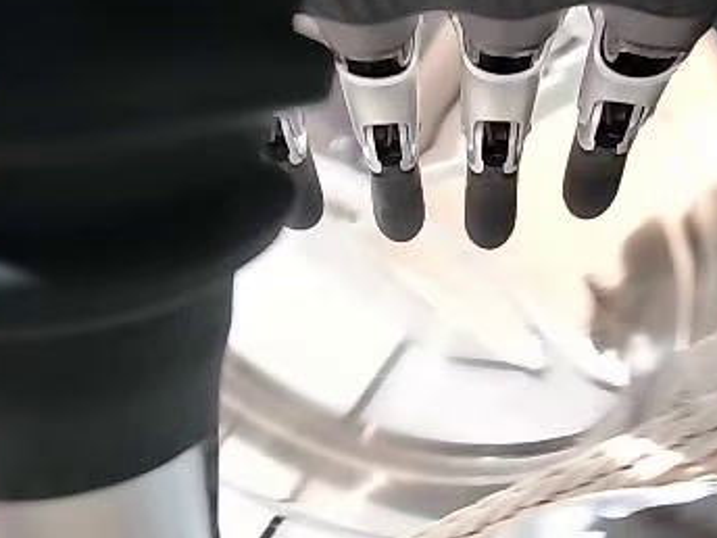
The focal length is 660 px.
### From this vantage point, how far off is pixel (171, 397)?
72 mm

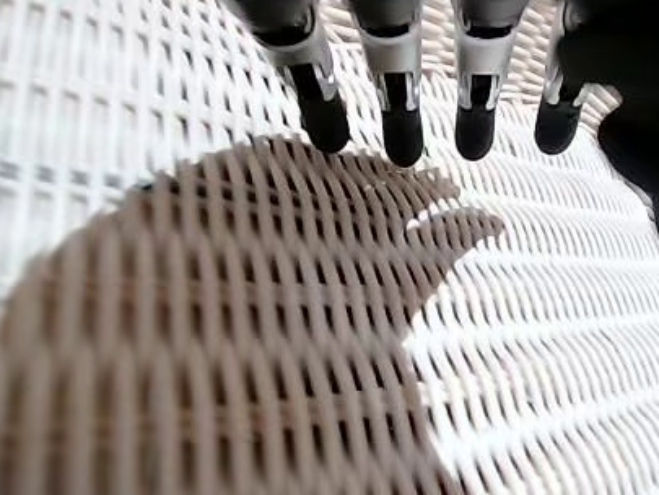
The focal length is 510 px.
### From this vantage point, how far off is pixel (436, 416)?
117 mm

